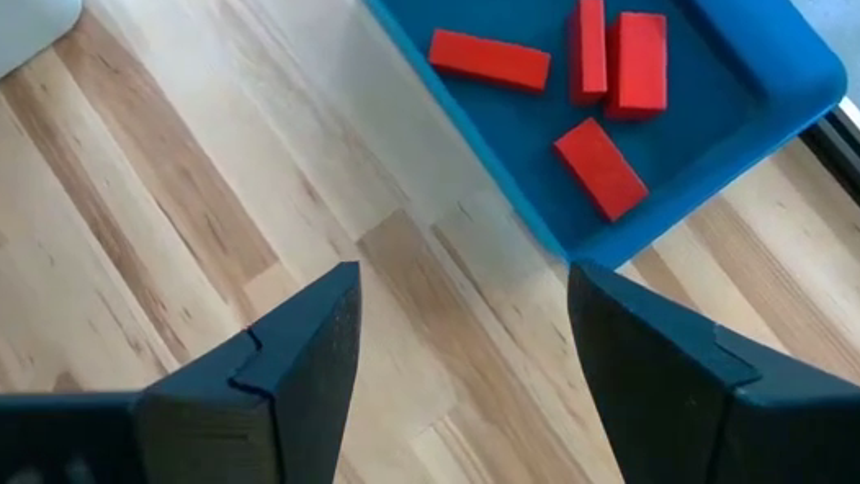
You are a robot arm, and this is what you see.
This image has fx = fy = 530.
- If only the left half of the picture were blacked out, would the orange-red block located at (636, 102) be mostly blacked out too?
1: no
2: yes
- 1
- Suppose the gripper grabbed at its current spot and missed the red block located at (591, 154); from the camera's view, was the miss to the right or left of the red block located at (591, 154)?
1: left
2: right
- 1
